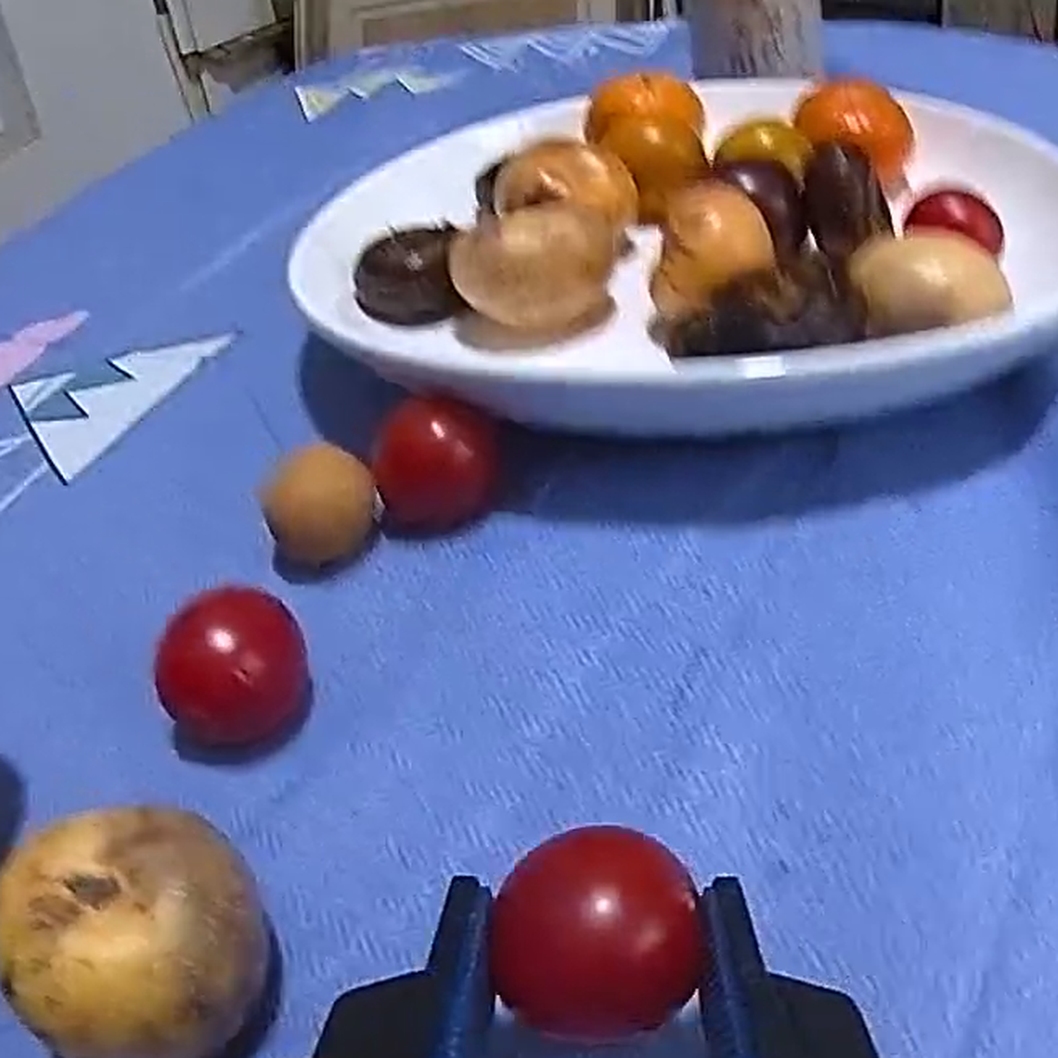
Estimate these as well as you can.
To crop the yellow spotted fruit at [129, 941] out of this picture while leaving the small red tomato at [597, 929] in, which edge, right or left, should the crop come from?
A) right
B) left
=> B
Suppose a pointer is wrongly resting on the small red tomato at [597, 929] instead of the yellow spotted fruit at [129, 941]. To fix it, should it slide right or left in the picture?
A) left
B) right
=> A
